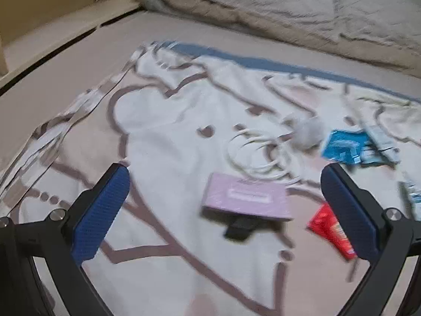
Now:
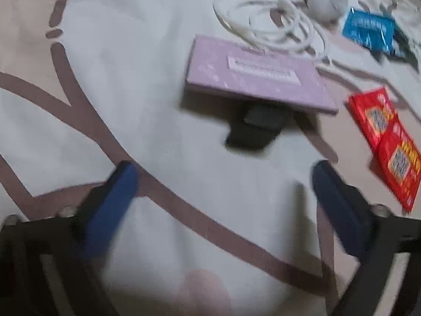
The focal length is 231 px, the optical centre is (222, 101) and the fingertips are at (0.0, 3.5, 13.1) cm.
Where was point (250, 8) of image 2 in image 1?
[250, 147]
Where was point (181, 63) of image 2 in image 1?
[202, 190]
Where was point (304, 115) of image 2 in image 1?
[271, 221]
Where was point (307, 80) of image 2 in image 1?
[277, 200]
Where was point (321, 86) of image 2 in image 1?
[285, 203]
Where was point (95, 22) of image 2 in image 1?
[149, 158]
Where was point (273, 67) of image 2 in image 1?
[255, 193]
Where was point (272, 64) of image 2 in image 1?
[255, 191]
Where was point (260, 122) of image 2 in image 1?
[241, 226]
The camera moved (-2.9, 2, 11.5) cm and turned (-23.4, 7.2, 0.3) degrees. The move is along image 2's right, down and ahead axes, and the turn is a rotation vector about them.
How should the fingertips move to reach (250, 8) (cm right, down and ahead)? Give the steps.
Same point in image 1: (250, 147)
Lens distortion: too large to triangulate
Estimated depth ≈ 20.8 cm
Right of the camera ≈ 2.7 cm
Down from the camera ≈ -8.8 cm
From the fingertips = (right, down, depth) − fingertips = (2.7, -8.8, 20.8) − (0.0, 3.5, 13.1) = (2.7, -12.3, 7.7) cm
Between the fingers? no
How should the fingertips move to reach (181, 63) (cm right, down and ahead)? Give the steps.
Same point in image 1: (202, 190)
Lens distortion: too large to triangulate
Estimated depth ≈ 15.0 cm
Right of the camera = (x − centre x) × depth ÷ focal length = (181 − 222) × 15.0 ÷ 231 = -2.7 cm
Down from the camera = (y − centre y) × depth ÷ focal length = (63 − 101) × 15.0 ÷ 231 = -2.5 cm
From the fingertips = (right, down, depth) − fingertips = (-2.7, -2.5, 15.0) − (0.0, 3.5, 13.1) = (-2.7, -6.0, 1.9) cm
Between the fingers? no
